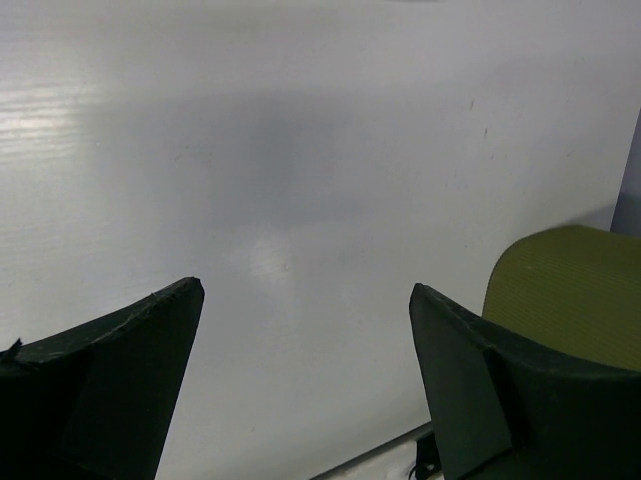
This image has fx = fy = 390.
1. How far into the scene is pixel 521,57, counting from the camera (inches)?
Roughly 14.9 in from the viewpoint.
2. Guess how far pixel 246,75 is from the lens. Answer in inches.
10.8 in or so.
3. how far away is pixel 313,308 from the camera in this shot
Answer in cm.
Estimated at 37.1 cm.
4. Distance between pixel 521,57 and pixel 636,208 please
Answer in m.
I'd say 0.335 m.
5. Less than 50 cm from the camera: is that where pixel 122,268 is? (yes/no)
Yes
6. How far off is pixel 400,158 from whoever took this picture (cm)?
Somewhere near 35.6 cm.
